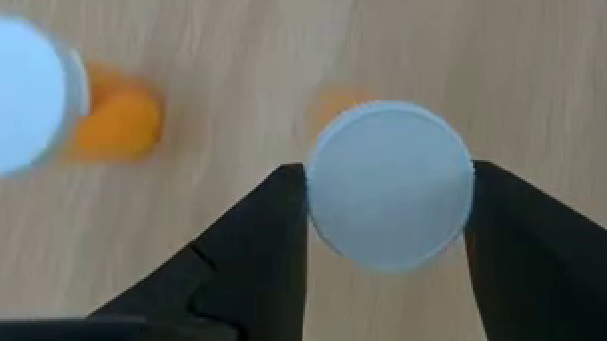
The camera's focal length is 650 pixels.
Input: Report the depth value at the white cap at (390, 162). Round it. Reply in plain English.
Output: The white cap at (390, 162) lies at roughly 10 centimeters from the camera.
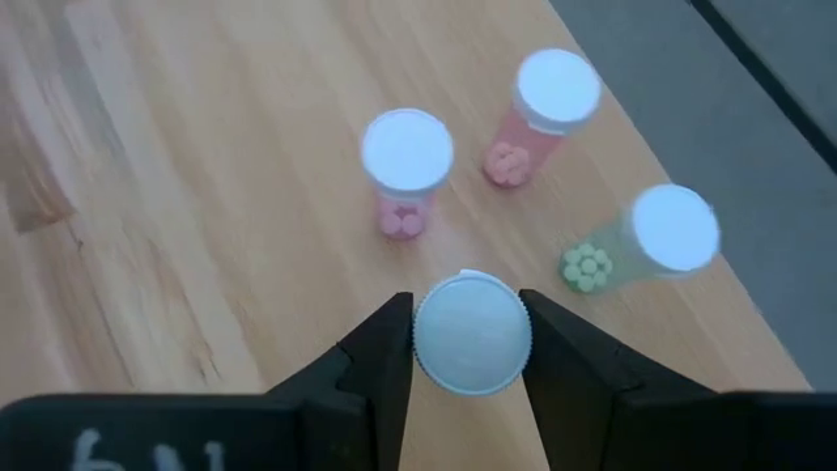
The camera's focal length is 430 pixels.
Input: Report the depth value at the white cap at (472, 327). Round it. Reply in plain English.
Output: The white cap at (472, 327) lies at roughly 9 centimeters from the camera.
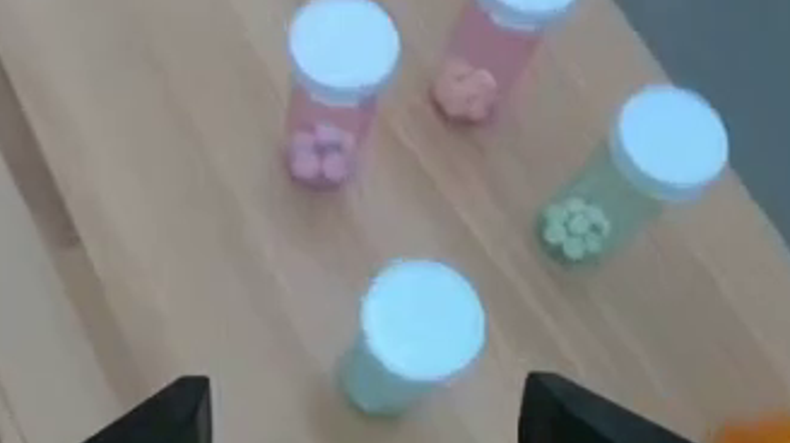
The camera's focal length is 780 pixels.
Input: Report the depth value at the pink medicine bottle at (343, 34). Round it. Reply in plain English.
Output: The pink medicine bottle at (343, 34) lies at roughly 19 centimeters from the camera.
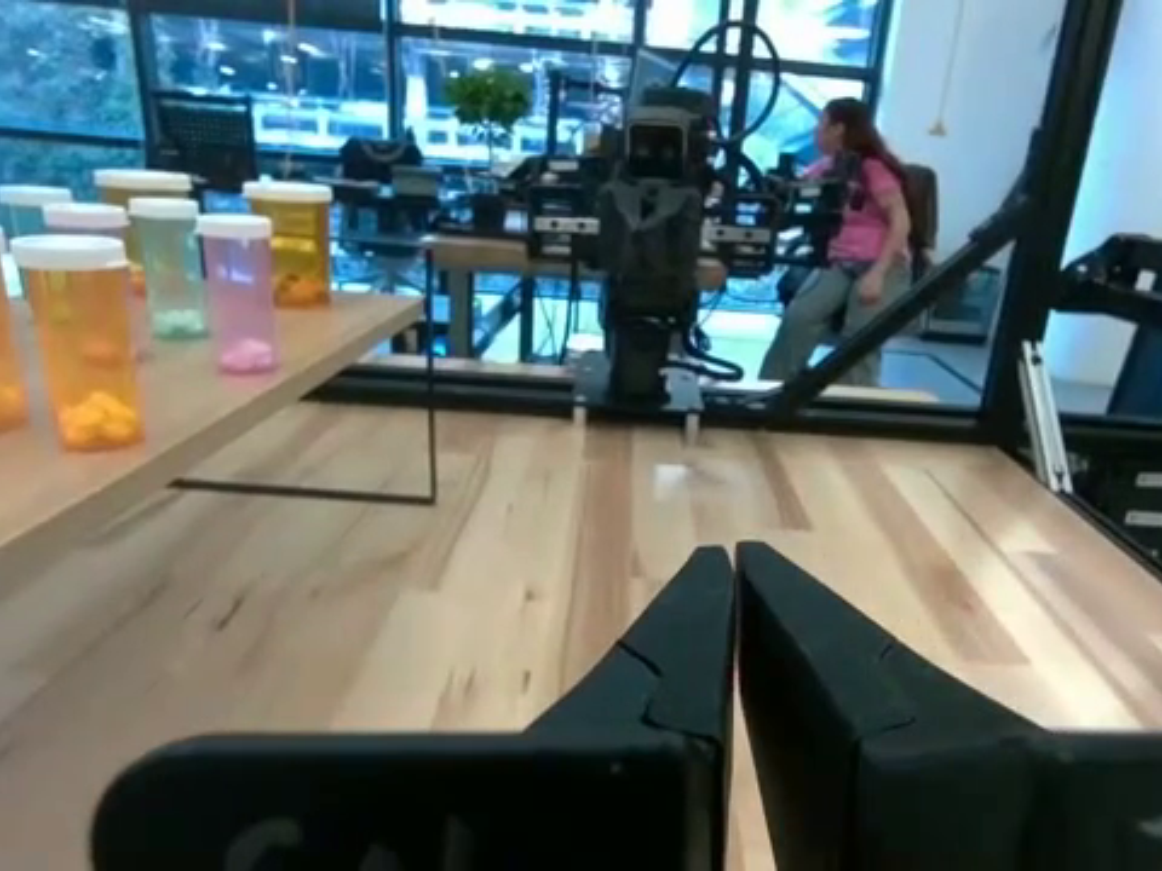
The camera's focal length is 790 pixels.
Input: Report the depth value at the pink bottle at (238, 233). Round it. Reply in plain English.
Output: The pink bottle at (238, 233) lies at roughly 30 centimeters from the camera.
